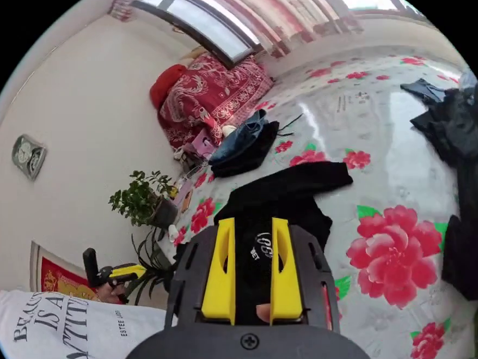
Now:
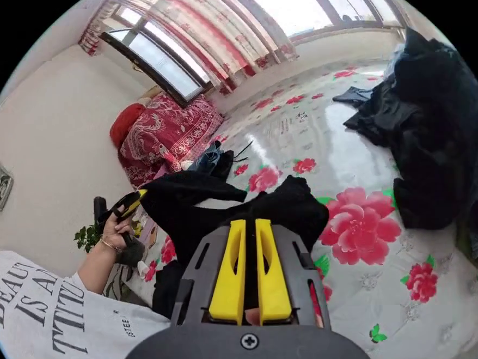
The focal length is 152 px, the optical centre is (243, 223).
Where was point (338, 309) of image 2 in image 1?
hidden
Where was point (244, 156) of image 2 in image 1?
[290, 130]
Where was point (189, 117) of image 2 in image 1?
[235, 80]
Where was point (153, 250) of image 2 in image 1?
[185, 216]
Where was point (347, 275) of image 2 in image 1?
[363, 307]
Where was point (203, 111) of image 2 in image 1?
[251, 74]
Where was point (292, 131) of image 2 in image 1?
[349, 112]
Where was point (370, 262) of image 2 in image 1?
[391, 302]
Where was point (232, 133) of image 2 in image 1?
[281, 100]
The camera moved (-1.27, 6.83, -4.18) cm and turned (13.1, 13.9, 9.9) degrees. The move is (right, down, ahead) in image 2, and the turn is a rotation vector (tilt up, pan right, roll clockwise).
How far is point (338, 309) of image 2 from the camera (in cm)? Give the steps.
Same point in image 1: hidden, so can't triangulate
Depth ≈ 25.7 cm
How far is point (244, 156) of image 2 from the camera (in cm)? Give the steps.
Same point in image 1: (290, 130)
Lens distortion: too large to triangulate
Depth ≈ 84.3 cm
